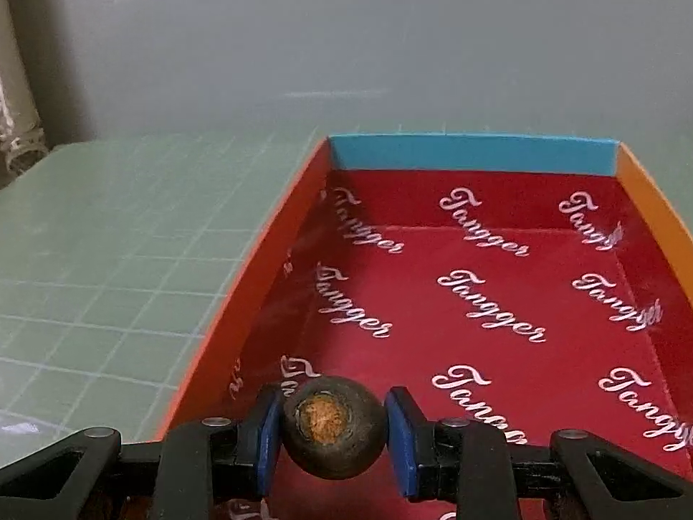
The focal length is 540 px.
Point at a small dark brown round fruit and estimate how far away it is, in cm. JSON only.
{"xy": [333, 427], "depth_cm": 12.3}
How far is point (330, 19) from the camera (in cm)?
45.3
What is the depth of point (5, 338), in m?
0.245
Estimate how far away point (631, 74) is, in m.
0.410
